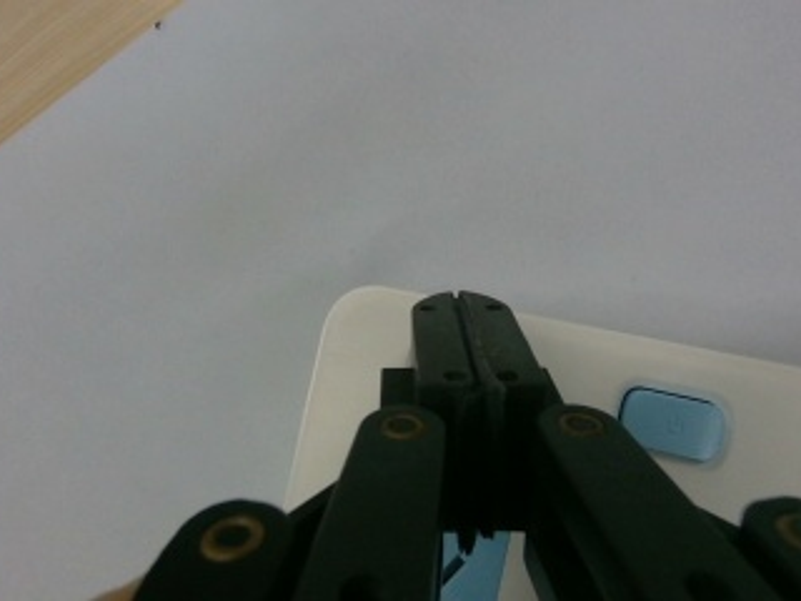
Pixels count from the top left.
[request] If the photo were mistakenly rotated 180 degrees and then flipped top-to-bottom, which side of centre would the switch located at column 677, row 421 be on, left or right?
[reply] left
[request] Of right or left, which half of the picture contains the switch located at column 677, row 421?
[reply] right
